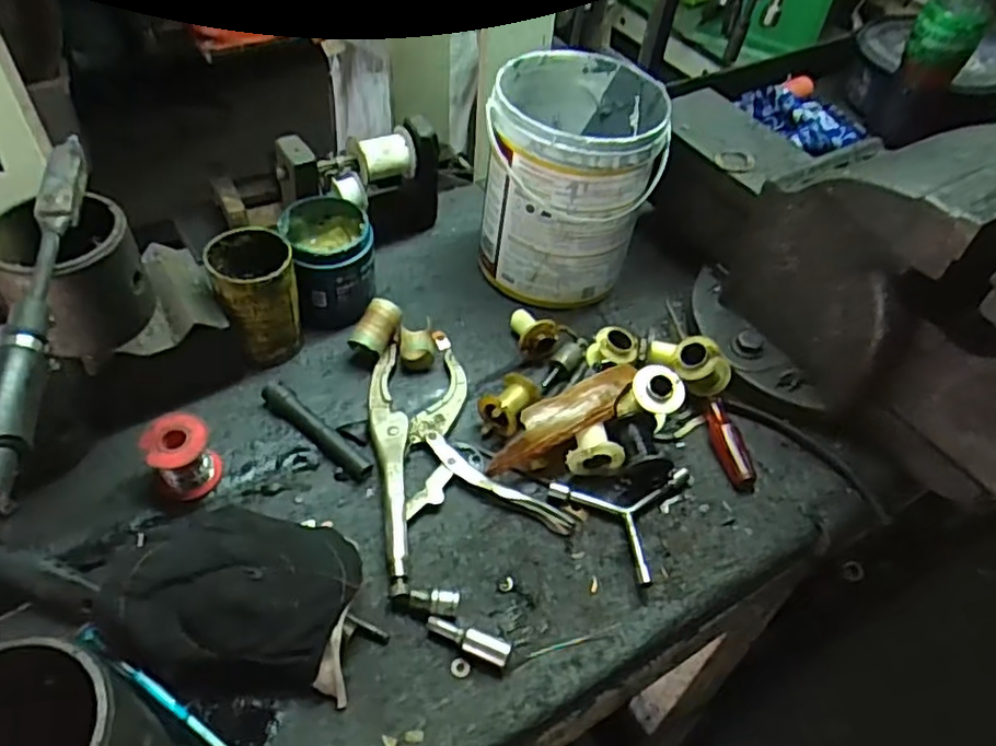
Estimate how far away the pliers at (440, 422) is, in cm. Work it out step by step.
Edge pixels: (441, 332), (391, 595)
Actual size across the line of sight ≈ 24.6 cm
Size in pixels = √((441 - 391)² + (595 - 332)²) = 268 px
Focal length ≈ 720 px
Distance = focal length · actual size / size in pixels = 720 · 24.6 / 268 = 66.1 cm
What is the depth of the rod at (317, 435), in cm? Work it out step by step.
Edge pixels: (263, 387), (369, 474)
Actual size across the line of sight ≈ 12.5 cm
Size in pixels = √((369 - 263)² + (474 - 387)²) = 137 px
Distance = focal length · actual size / size in pixels = 720 · 12.5 / 137 = 65.7 cm
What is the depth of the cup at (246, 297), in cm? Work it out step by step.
Edge pixels: (235, 228), (284, 362)
Actual size across the line of sight ≈ 13.7 cm
Size in pixels = √((284 - 235)² + (362 - 228)²) = 143 px
Distance = focal length · actual size / size in pixels = 720 · 13.7 / 143 = 69.0 cm
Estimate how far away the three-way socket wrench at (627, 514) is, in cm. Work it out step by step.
Edge pixels: (548, 485), (688, 485)
Actual size across the line of sight ≈ 12.4 cm
Size in pixels = 688 - 548 = 140 px
Distance = focal length · actual size / size in pixels = 720 · 12.4 / 140 = 63.8 cm
